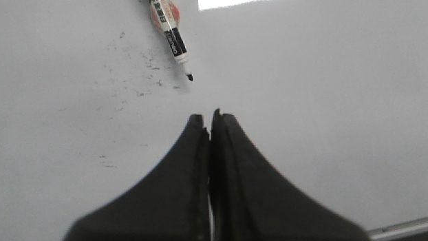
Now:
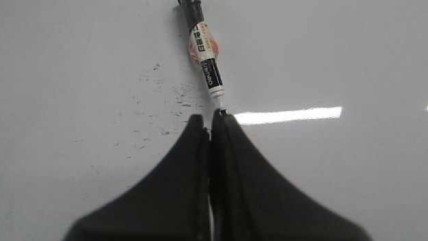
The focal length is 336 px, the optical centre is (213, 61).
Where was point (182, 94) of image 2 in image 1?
[150, 59]
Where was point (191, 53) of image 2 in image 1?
[154, 21]
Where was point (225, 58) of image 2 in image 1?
[187, 20]
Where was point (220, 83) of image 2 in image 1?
[184, 51]
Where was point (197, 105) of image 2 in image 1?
[165, 67]
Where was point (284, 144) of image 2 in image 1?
[245, 92]
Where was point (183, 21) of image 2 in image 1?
out of view
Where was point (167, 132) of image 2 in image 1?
[141, 94]
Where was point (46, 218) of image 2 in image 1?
[49, 173]
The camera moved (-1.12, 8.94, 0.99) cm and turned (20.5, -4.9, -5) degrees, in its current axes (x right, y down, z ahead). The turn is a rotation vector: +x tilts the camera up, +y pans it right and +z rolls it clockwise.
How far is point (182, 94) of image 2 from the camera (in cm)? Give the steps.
Match in image 1: (150, 59)
Lens distortion: small
Corrected for the turn = (150, 59) rotated by (-20.5, 4.9, 5) degrees = (172, 179)
Disparity in y = 179 − 94 = 85 px
Pixels from centre = 179 − 61 = 118 px
Depth = (focal length × move down − pixels from centre × move ahead) ÷ disparity = (336 × 8.94 − 118 × 0.99) ÷ 85 = (3003.84 − 116.82) ÷ 85 = 2887.02 ÷ 85 = 34.0 cm
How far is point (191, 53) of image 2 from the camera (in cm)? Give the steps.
Match in image 1: (154, 21)
Lens distortion: small
Corrected for the turn = (154, 21) rotated by (-20.5, 4.9, 5) degrees = (181, 139)
Disparity in y = 139 − 53 = 86 px
Pixels from centre = 139 − 61 = 78 px
Depth = (focal length × move down − pixels from centre × move ahead) ÷ disparity = (336 × 8.94 − 78 × 0.99) ÷ 86 = (3003.84 − 77.22) ÷ 86 = 2926.62 ÷ 86 = 34.0 cm
